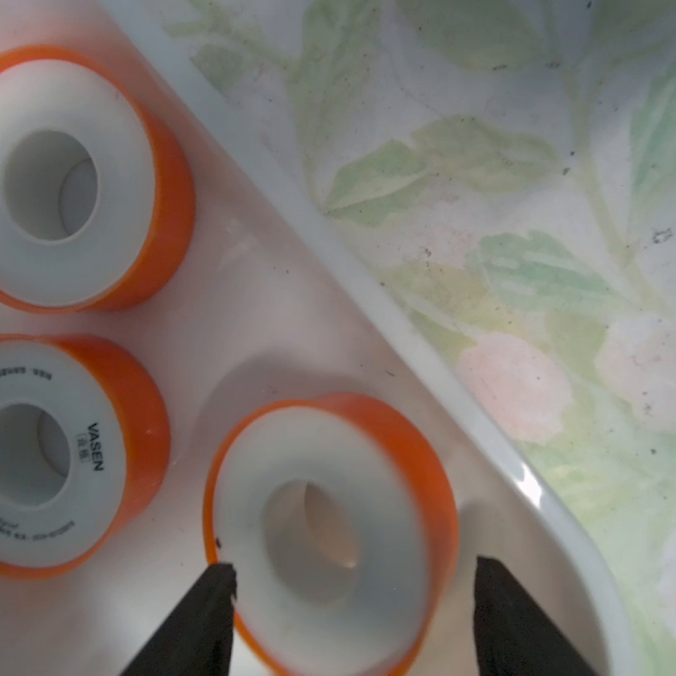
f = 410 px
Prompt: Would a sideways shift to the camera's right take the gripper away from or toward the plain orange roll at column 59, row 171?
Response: away from

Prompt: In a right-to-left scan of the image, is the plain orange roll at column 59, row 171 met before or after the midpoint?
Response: after

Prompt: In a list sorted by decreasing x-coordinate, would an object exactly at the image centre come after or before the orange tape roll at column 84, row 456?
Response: before

